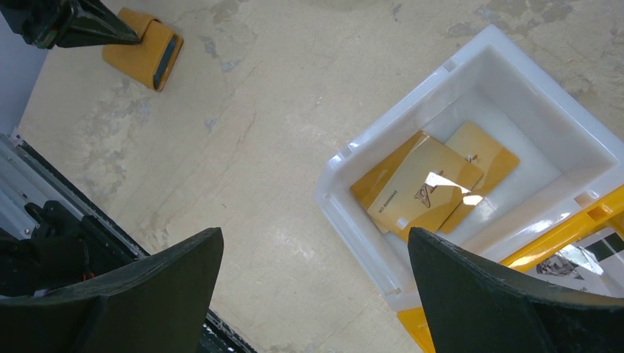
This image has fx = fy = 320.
end effector to the tan card at [434, 178] axial - 10.8 centimeters
gripper lateral delta to the tan card at [434, 178] - Right 10.3 centimeters
